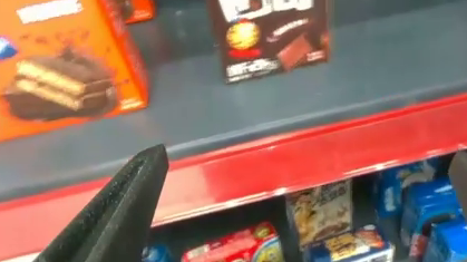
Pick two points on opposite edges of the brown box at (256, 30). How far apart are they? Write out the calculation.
Physical size ≈ 8.8 cm
Edge pixels: (214, 30), (328, 30)
Apparent size = 328 - 214 = 114 px
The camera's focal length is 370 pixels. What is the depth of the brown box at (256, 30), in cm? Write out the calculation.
Depth = focal length * physical size / apparent size = 370 * 8.8 / 114 = 28.6 cm
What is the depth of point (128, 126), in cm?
27.2
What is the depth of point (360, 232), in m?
0.480
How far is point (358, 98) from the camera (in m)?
0.267
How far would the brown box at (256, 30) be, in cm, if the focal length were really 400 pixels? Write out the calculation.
Depth = focal length * physical size / apparent size = 400 * 8.8 / 114 = 30.9 cm
